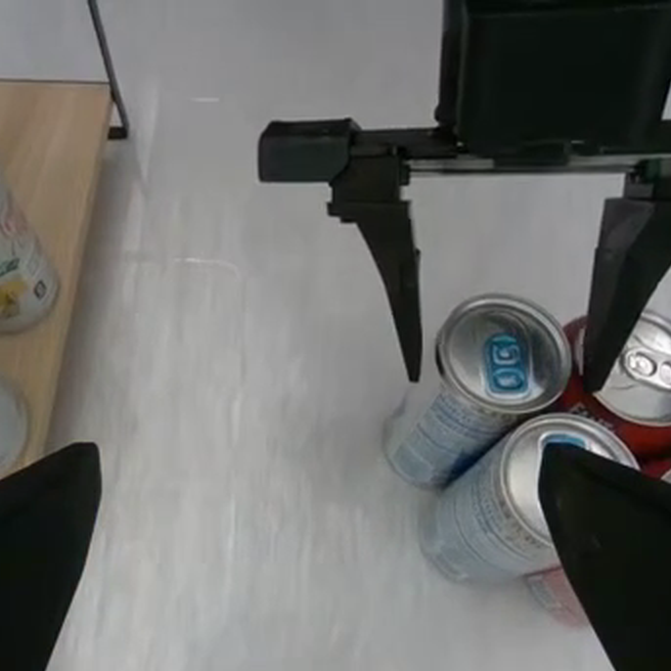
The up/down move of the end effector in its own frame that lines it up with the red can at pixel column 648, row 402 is 4.6 cm down.
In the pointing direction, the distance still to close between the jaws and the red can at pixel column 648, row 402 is 13.2 cm.
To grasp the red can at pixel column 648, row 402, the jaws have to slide right.
